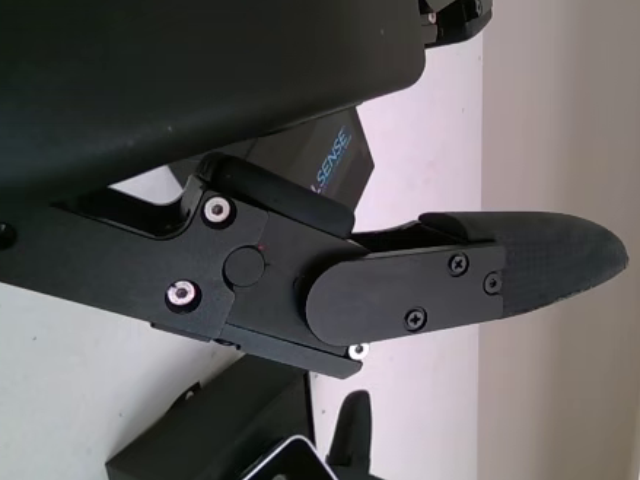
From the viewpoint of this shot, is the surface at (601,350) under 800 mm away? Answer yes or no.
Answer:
Yes.
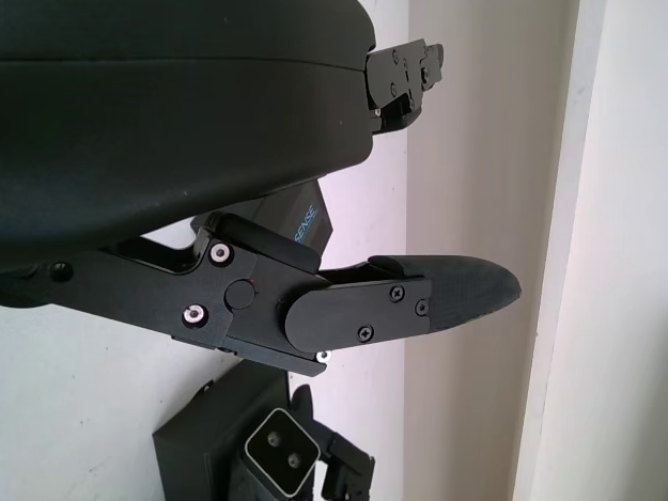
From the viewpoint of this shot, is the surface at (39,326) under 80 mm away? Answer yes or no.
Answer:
No.
